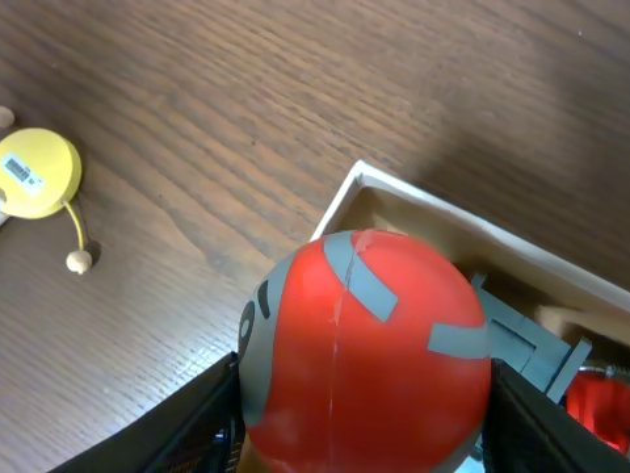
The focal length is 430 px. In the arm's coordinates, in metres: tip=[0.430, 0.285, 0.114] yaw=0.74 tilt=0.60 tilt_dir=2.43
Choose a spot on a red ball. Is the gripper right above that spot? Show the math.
Red ball: pixel (364, 369)
Going straight down, the gripper lands at: (361, 391)
Error right in the image: about 0.003 m
Error up in the image: about 0.007 m
Image right, in the arm's axes = (cos(yaw), sin(yaw)) = (cos(0.74), sin(0.74)) = (0.738, 0.674)
Image up, in the arm's axes = (-sin(yaw), cos(yaw)) = (-0.674, 0.738)
Move = error right * image right + error up * image up = 0.003 * (0.738, 0.674) + 0.007 * (-0.674, 0.738) = (-0.003, 0.007) m
New position = tip + move = (0.430, 0.285) + (-0.003, 0.007) = (0.427, 0.292) m
Length of the move = sqrt((-0.003)^2 + 0.007^2) = 0.008 m
Lined up (within 0.02 m)? 0.008 < 0.02, so yes
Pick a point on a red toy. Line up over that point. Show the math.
Red toy: pixel (626, 413)
Going straight down, the gripper lands at: (361, 391)
Error right in the image: about 0.094 m
Error up in the image: about -0.020 m
Image right, in the arm's axes = (cos(yaw), sin(yaw)) = (cos(0.74), sin(0.74)) = (0.738, 0.674)
Image up, in the arm's axes = (-sin(yaw), cos(yaw)) = (-0.674, 0.738)
Move = error right * image right + error up * image up = 0.094 * (0.738, 0.674) + (-0.020) * (-0.674, 0.738) = (0.083, 0.049) m
New position = tip + move = (0.430, 0.285) + (0.083, 0.049) = (0.513, 0.334) m
Length of the move = sqrt(0.083^2 + 0.049^2) = 0.096 m
Lined up before the move (within 0.02 m)? 0.096 >= 0.02, so no
